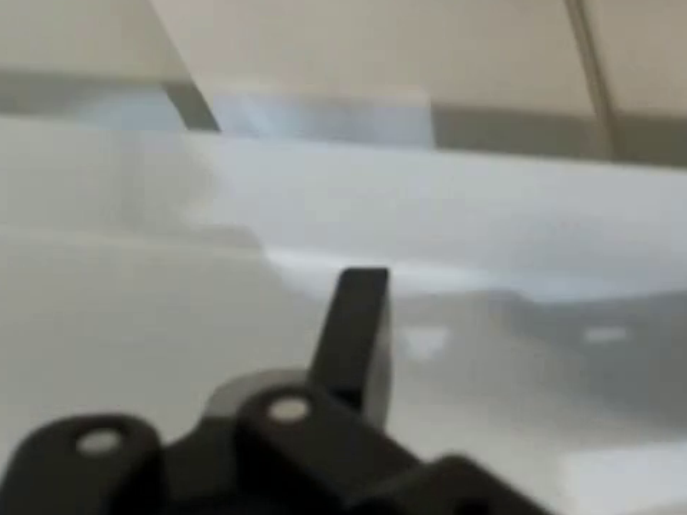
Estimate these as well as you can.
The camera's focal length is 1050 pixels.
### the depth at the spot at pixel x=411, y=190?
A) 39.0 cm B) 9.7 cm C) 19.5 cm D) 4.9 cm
C

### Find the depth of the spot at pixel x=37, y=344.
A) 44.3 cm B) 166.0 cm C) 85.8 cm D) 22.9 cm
D

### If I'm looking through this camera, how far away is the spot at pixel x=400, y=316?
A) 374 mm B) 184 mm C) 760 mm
B

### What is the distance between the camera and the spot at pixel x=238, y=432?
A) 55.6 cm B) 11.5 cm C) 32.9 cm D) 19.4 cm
B

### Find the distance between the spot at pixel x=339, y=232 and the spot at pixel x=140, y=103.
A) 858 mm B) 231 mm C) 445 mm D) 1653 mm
B

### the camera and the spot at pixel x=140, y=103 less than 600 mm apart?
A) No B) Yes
B

